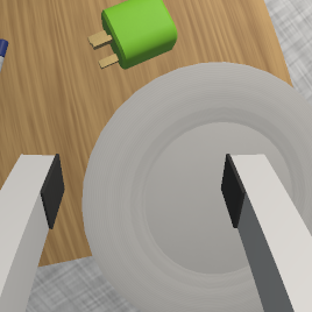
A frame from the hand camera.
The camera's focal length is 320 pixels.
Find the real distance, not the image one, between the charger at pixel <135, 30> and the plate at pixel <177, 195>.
5.2 inches
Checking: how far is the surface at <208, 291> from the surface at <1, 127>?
8.7 inches
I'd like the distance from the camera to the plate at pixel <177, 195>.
10.2 inches
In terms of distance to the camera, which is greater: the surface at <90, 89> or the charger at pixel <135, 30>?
the surface at <90, 89>
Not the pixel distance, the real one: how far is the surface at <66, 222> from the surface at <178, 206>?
3.6 inches
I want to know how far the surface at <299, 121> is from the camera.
10.4 inches
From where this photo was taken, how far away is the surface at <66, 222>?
10.0 inches
